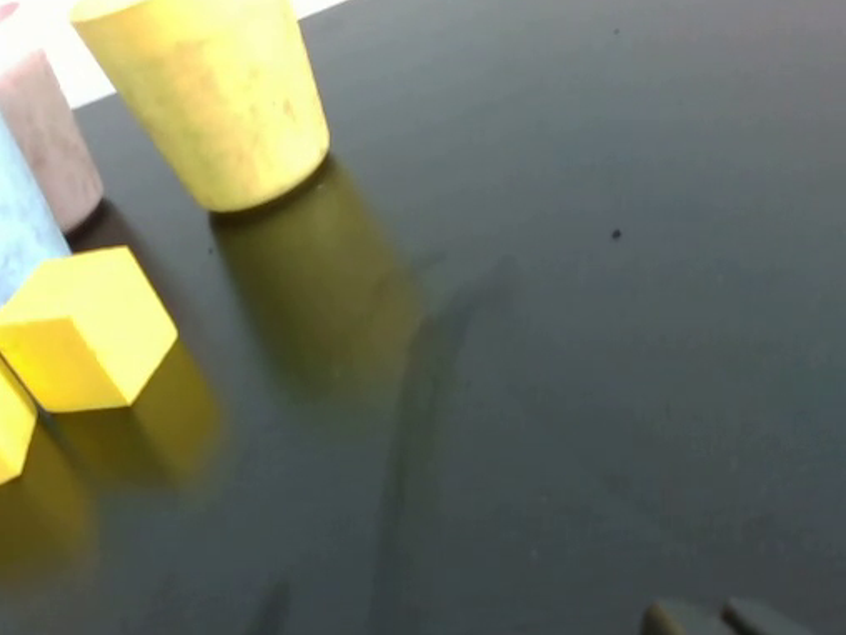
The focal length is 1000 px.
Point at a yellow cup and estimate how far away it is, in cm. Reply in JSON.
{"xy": [204, 57], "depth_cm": 35.0}
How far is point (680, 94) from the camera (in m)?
0.311
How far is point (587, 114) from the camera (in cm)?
32.6
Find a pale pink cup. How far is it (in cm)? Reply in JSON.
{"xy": [25, 89], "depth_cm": 42.9}
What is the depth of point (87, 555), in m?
0.259
